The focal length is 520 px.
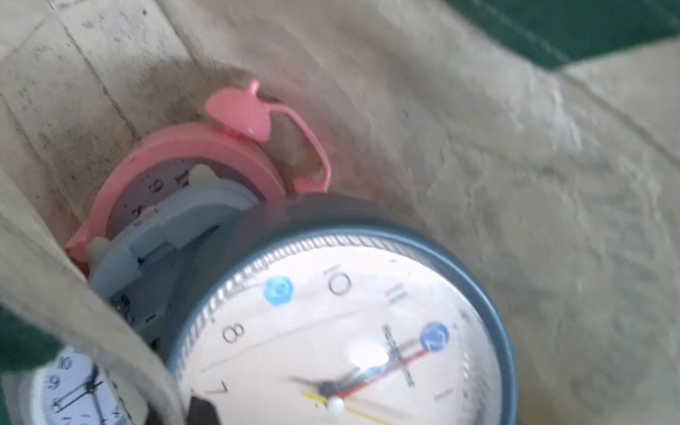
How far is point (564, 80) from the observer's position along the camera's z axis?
0.160m

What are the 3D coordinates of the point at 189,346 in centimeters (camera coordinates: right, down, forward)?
(-3.8, 3.1, 13.1)

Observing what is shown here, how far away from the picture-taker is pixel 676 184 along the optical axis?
17.5 centimetres

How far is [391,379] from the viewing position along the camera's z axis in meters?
0.155

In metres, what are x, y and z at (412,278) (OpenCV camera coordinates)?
(0.016, 0.015, 0.148)

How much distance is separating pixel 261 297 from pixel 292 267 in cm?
1.1

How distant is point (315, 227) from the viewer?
5.33 inches

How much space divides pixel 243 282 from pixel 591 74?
104 millimetres

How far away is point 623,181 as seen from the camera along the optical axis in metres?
0.180

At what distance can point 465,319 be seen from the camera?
6.12 inches

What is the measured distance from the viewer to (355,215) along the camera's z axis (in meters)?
0.140

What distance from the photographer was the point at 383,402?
155 mm

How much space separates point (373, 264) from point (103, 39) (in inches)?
5.87

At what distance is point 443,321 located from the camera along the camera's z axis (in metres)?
0.155

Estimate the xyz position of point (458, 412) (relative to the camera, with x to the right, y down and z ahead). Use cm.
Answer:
(2.8, 4.8, 16.3)

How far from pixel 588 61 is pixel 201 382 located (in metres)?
0.125
